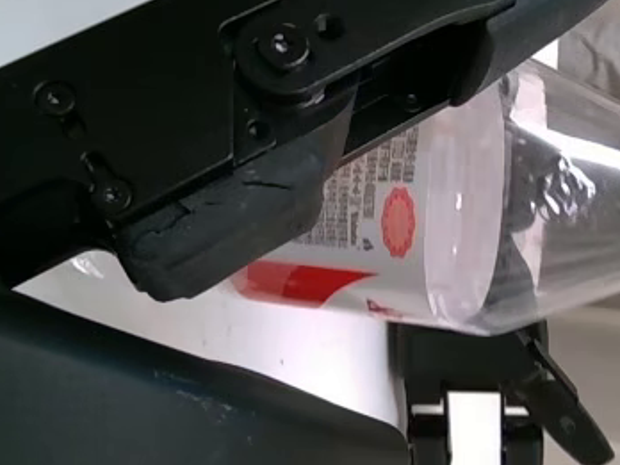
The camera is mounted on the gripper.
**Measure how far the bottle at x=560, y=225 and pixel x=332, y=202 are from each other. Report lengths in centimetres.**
Best guess: 3.9 cm.

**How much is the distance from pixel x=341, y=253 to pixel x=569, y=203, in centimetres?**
Straight line: 4.0 cm.

